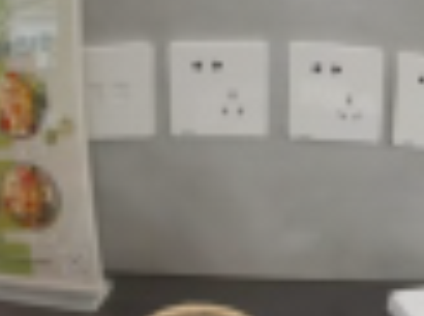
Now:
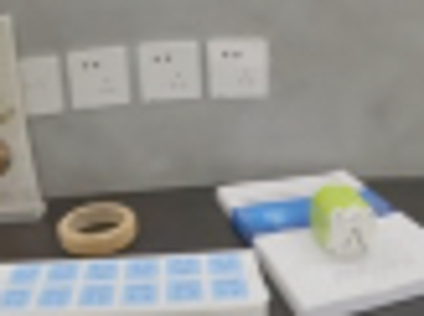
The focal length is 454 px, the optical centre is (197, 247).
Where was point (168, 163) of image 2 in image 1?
[312, 240]
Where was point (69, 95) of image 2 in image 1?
[167, 111]
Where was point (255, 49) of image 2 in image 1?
out of view
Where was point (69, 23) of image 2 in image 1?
out of view
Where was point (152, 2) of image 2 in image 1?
out of view
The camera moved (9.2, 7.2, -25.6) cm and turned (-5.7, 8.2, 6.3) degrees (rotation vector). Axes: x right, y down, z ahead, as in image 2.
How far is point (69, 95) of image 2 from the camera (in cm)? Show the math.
In image 1: (167, 111)
Lens distortion: too large to triangulate
Estimated depth ≈ 62.9 cm
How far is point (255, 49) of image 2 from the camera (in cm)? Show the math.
In image 1: out of view, so can't triangulate
Estimated depth ≈ 61.5 cm
